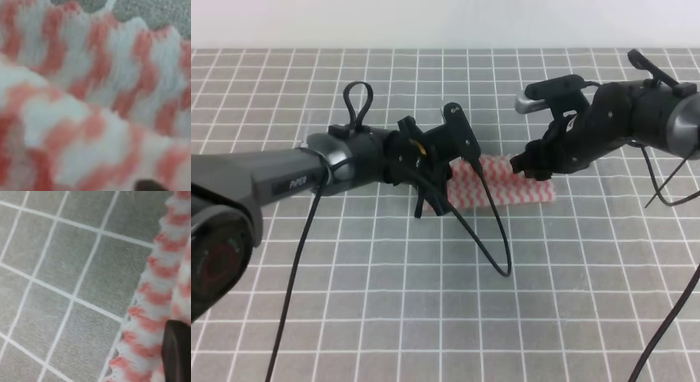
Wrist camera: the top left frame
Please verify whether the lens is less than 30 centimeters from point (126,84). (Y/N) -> Y
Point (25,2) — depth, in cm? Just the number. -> 16.5
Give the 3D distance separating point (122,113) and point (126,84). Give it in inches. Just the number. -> 0.4
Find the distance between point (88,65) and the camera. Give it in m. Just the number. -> 0.163
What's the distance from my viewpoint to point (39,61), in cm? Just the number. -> 16.3
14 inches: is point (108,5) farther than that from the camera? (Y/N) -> N
